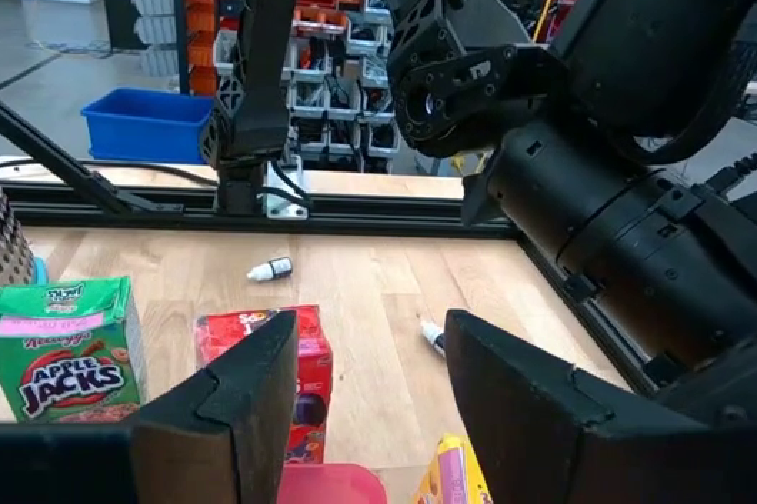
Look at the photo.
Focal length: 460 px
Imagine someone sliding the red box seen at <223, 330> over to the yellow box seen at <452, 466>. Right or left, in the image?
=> right
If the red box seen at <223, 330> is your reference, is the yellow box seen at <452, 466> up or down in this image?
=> down
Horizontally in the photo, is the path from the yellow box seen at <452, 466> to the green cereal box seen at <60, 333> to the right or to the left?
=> left
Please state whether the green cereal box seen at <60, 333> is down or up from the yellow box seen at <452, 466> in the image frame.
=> up
